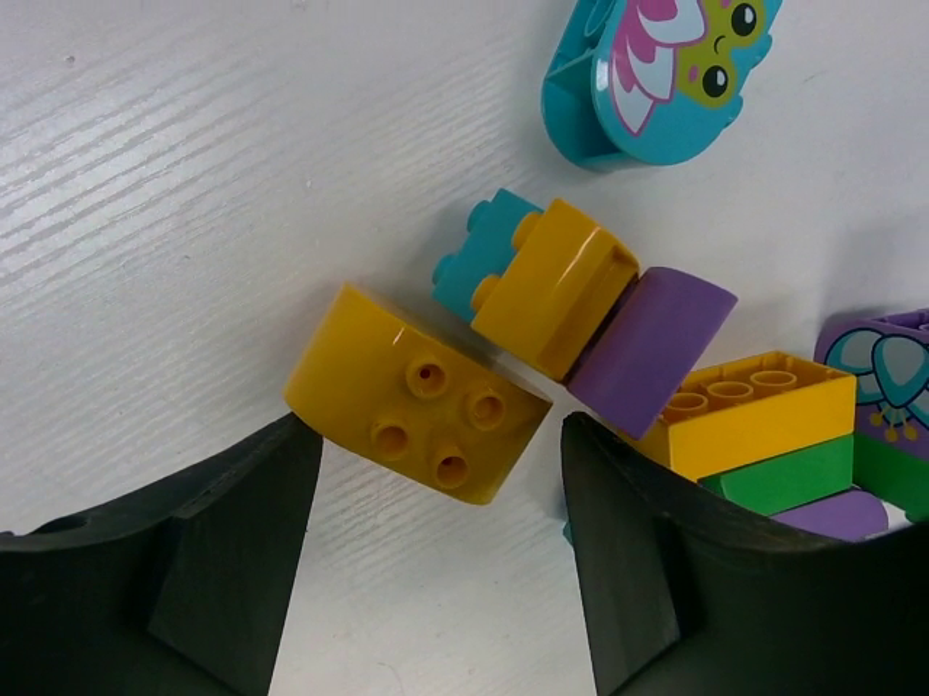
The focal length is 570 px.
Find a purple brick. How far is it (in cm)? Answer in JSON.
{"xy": [627, 377], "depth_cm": 10.9}
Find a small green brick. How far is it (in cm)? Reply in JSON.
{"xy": [786, 482], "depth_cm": 17.1}
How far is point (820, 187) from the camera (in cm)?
18.4
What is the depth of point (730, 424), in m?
0.160
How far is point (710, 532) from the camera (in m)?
0.071
